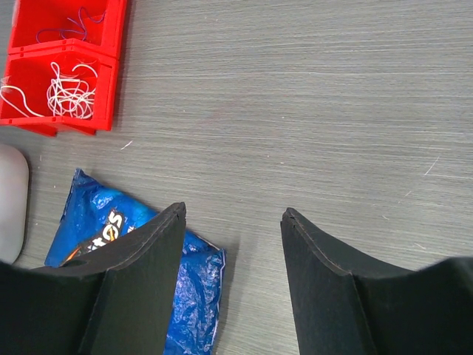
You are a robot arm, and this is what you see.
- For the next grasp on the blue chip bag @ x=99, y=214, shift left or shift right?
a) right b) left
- b) left
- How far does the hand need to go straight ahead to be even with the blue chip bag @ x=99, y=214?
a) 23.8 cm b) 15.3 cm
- b) 15.3 cm
